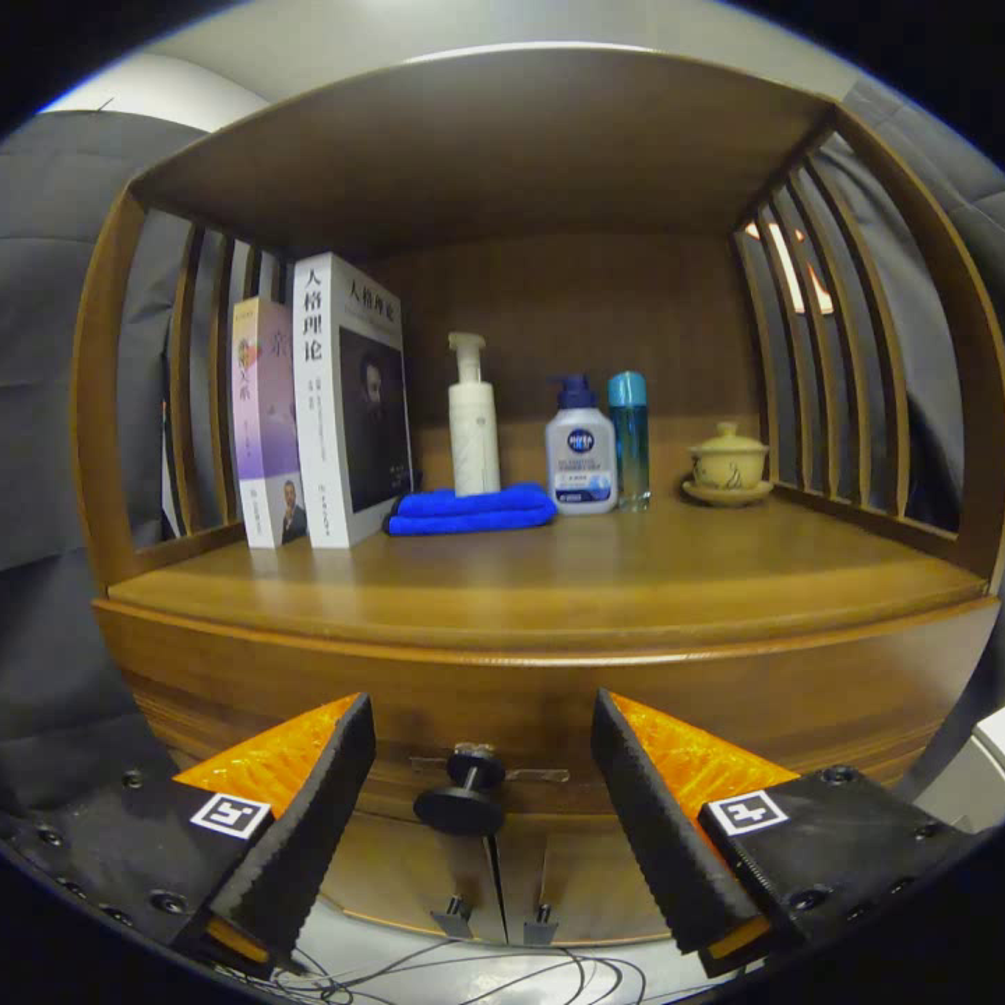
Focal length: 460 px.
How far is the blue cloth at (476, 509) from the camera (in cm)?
36.7
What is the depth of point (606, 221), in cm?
40.4
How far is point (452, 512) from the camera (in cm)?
36.0
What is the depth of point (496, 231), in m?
0.436
